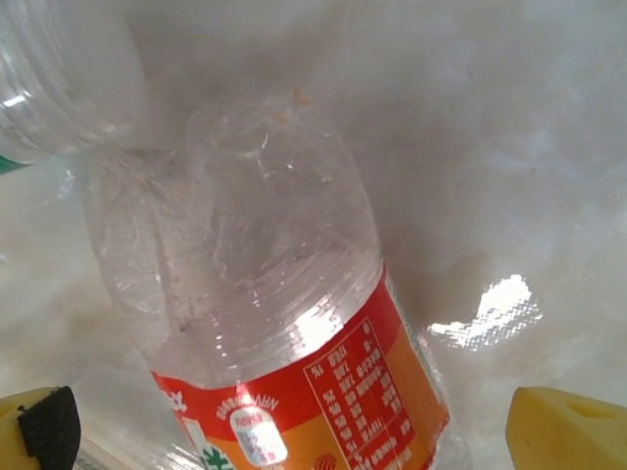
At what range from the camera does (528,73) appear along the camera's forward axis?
0.127 metres

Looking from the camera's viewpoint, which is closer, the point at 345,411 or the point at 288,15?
the point at 345,411

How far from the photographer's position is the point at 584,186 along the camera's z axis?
0.132 meters

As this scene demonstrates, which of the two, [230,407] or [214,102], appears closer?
[230,407]

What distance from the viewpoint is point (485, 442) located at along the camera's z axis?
0.492ft

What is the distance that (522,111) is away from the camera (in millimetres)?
129

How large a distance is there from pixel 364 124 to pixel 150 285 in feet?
0.257

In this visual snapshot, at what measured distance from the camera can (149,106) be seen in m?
0.134

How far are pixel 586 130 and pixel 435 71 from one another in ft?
0.138

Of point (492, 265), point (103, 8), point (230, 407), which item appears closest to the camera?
point (230, 407)

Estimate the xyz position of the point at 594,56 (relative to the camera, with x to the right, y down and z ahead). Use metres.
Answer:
(0.071, -0.045, 0.125)

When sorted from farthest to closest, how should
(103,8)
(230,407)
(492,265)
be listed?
1. (492,265)
2. (103,8)
3. (230,407)

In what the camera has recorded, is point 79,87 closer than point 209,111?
Yes

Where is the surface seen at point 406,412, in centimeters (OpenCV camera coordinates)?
(1.8, 3.5, 9.6)

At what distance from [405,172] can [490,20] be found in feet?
0.143

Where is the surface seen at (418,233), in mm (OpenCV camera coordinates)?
(29, -1, 137)

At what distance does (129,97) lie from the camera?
0.116 metres

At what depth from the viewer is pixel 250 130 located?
133 millimetres

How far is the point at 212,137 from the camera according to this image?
0.134 m

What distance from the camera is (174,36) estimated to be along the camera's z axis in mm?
129

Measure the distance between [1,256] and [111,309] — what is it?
0.038 m

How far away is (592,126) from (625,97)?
1.0cm

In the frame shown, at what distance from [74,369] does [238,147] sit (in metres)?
0.090
